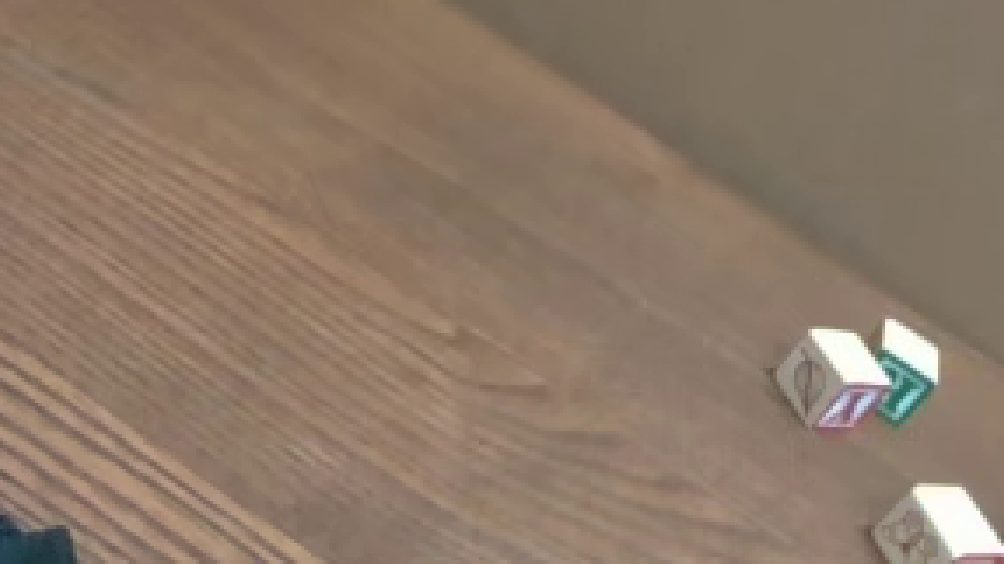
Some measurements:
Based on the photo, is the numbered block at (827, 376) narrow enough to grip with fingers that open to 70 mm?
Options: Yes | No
Yes
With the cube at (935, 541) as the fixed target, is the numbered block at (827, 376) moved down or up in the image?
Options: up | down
down
